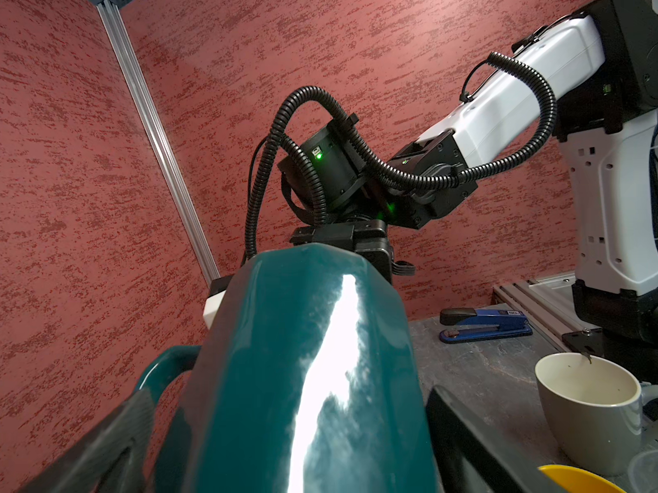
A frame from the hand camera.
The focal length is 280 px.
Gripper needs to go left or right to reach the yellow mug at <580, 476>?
Looks like right.
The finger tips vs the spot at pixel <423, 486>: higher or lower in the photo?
In the photo, the finger tips appear higher than the spot at pixel <423, 486>.
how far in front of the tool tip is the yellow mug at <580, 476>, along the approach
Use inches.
I'd say 2.7 inches.
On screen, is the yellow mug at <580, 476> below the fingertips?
Yes.
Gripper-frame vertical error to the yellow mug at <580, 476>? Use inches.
Move 7.6 inches down.
